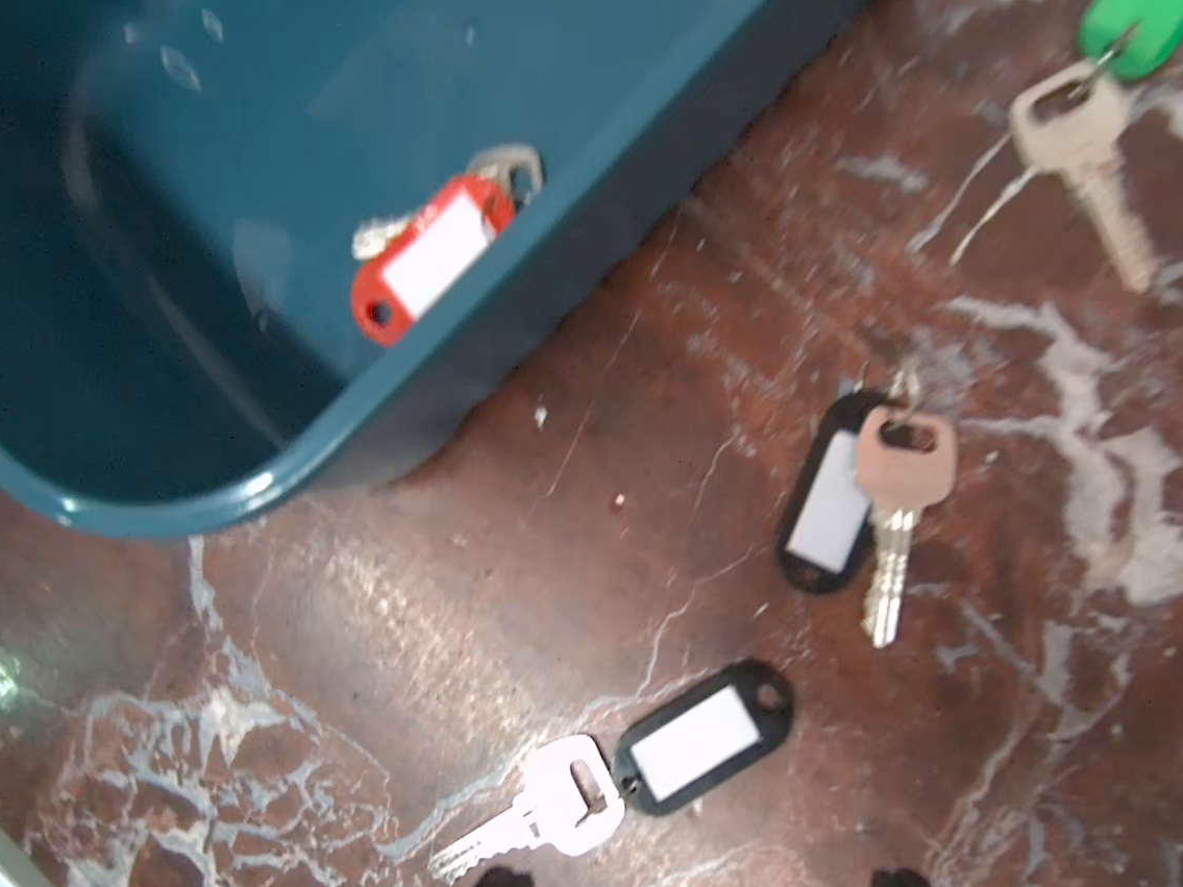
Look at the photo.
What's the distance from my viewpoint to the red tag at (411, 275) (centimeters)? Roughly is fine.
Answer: about 18 cm
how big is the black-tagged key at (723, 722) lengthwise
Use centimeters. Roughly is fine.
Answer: about 5 cm
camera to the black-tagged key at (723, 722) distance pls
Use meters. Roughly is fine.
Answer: about 0.17 m
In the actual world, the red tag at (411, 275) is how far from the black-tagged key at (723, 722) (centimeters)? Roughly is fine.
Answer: about 13 cm
